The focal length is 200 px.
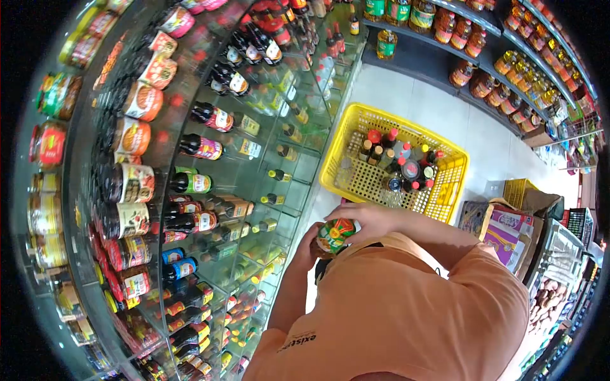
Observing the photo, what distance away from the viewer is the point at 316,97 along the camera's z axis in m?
1.019

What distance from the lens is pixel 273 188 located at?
1.450 meters

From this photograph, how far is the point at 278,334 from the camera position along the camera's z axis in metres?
0.371

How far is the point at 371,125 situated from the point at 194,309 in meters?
1.090

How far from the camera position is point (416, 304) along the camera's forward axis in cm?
21.2

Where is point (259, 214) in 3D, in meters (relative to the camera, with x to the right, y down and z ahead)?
(-0.376, 0.145, 1.348)

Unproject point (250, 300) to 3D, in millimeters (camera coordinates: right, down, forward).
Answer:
(-426, 732, 1146)

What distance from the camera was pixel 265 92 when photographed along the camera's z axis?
67.5 centimetres

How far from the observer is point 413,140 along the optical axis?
0.855 m

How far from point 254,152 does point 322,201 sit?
0.898 m

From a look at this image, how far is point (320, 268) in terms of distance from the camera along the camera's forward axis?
2.642 feet

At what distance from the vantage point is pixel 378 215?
0.395 m

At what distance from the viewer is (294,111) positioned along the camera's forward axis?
0.937 metres

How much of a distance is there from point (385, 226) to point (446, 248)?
5.67 inches

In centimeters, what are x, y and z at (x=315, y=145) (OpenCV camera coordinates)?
(2.1, -33.9, 133.1)

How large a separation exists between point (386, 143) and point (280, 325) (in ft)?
2.723
